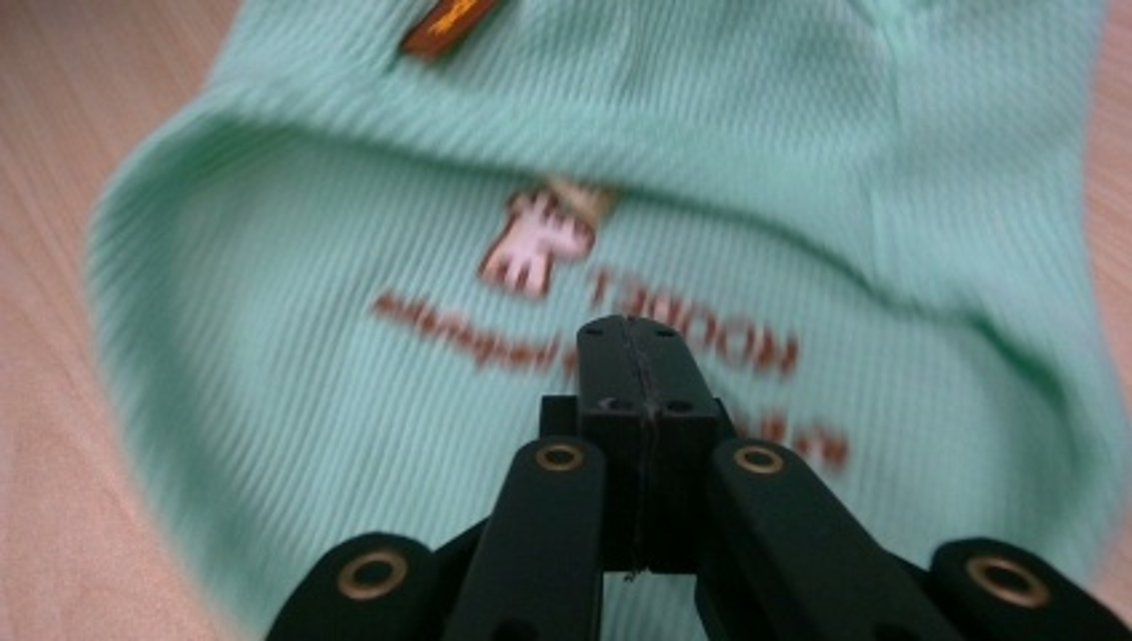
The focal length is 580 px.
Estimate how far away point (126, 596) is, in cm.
10.7
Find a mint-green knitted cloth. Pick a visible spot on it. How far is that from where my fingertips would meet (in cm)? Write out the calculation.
Where the fingertips would meet: at (611, 354), depth ≈ 11.2 cm
Mint-green knitted cloth: at (831, 140), depth ≈ 12.0 cm
Ahead = object depth - fingertip depth = 12.0 - 11.2 = 0.8 cm
Right of the fingertips ≈ 4.7 cm
Down from the fingertips ≈ -4.4 cm
Total distance = √(ahead² + right² + down²) = √(0.8² + 4.7² + (-4.4)²) = 6.5 cm
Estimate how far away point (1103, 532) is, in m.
0.08
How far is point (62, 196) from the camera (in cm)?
15.1
